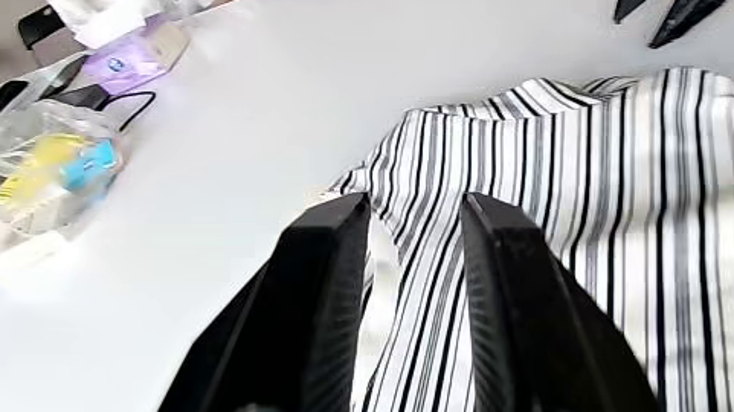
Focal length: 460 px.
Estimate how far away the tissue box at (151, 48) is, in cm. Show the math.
Actual size ≈ 14.6 cm
Edge pixels: (98, 82), (181, 30)
Apparent size = √((181 - 98)² + (82 - 30)²) = 98 px
Depth = focal length · actual size / apparent size = 460 · 14.6 / 98 = 68.5 cm
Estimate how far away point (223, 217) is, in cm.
38.4
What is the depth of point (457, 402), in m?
0.209
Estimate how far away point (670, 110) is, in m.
0.271
